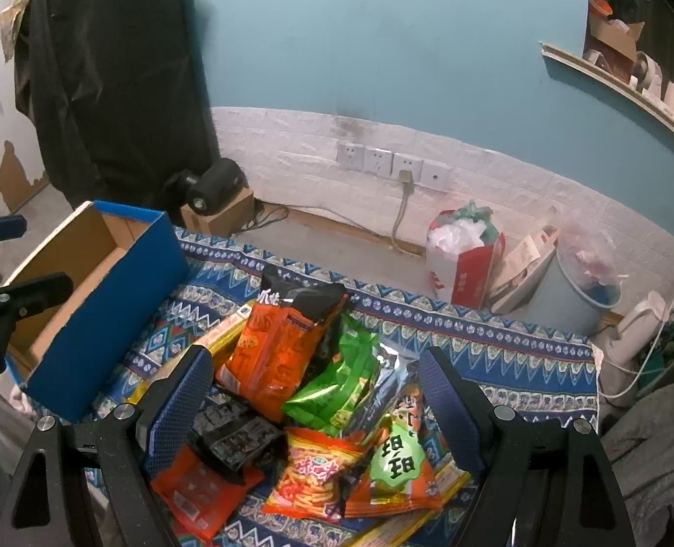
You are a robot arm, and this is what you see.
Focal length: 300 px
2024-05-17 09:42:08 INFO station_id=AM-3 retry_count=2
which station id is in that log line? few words Station AM-3
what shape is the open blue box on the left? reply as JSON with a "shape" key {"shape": "rectangular"}
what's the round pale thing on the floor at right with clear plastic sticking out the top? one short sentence It's a bucket.
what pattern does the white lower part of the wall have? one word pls Brick
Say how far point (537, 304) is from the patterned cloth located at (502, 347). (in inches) Somewhere around 19.6 inches.
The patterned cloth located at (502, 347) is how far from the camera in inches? Depth: 13.4 inches.
